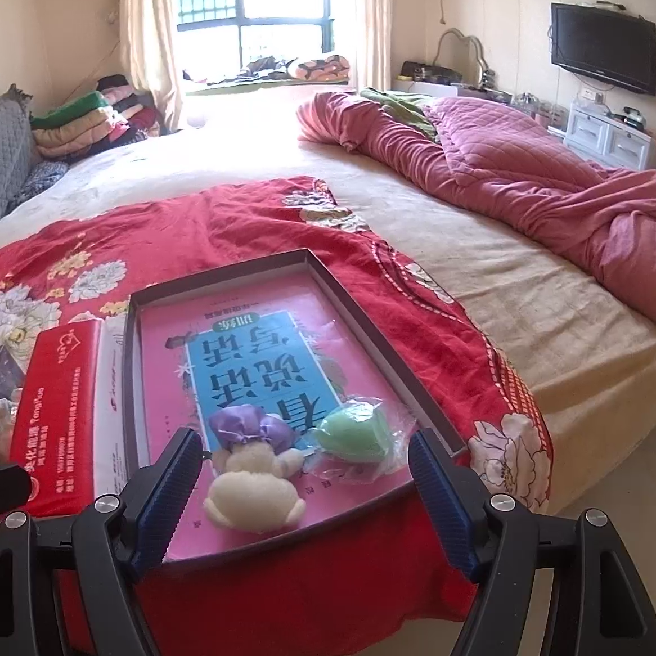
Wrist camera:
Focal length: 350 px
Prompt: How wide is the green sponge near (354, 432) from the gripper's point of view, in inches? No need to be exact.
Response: Something like 2in.

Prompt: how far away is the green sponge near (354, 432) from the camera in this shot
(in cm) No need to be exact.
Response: 22cm from the camera.

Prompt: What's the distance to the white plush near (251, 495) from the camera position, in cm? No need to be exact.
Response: It's roughly 19cm from the lens.

